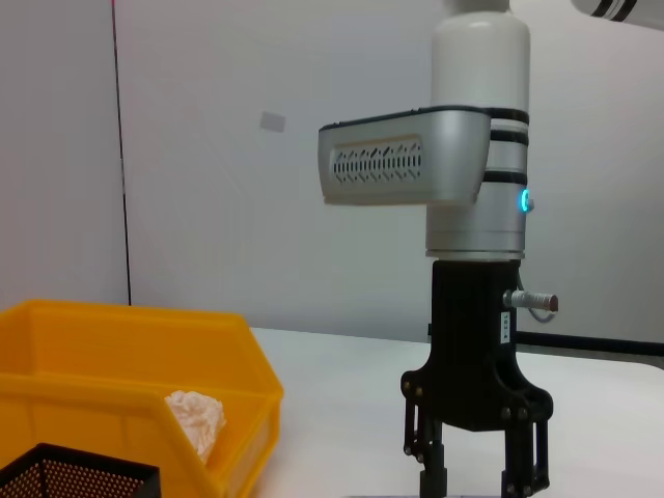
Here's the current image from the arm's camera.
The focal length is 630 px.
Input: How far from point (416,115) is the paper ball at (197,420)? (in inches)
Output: Around 11.8 inches, point to point.
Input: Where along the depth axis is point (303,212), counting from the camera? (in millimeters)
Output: It's 796 millimeters away.
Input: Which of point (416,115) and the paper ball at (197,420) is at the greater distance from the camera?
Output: The more distant is the paper ball at (197,420).
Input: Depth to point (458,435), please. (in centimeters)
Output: Its depth is about 55.1 centimeters.
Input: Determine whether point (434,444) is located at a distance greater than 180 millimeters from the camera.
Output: yep
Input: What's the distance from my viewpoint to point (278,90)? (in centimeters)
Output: The depth is 76.4 centimeters.
